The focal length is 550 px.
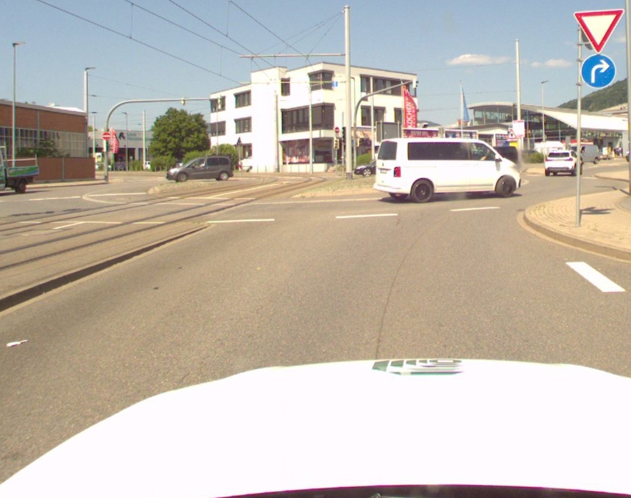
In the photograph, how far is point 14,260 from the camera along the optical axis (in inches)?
358

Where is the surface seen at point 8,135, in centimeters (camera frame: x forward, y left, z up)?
(4871, 2447, 942)

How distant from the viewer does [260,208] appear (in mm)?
17278

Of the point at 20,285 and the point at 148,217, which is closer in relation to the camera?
the point at 20,285

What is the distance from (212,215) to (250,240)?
5.29m

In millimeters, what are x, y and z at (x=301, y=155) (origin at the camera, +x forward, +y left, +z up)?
(61363, 1222, 10264)

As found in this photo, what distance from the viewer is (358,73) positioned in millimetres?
58798

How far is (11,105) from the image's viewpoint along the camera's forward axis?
41.3m

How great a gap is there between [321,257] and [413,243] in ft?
6.12

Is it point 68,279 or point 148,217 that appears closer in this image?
point 68,279

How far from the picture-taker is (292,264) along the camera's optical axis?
7992mm

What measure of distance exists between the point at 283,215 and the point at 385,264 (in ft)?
22.4

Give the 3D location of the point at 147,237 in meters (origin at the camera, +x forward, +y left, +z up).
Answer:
(11.01, 3.00, 0.27)

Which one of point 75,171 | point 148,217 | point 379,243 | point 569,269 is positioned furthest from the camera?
point 75,171

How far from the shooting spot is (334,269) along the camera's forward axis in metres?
7.60

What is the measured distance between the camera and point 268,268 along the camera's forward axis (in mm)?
7839

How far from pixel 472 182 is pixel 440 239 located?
7793 millimetres

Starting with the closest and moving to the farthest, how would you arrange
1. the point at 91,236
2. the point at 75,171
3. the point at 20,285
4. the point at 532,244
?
1. the point at 20,285
2. the point at 532,244
3. the point at 91,236
4. the point at 75,171

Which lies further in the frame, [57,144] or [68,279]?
[57,144]

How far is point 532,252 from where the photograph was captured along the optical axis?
795 cm

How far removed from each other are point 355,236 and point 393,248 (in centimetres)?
164

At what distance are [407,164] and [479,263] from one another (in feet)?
29.4

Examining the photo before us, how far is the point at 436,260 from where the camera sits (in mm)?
7763
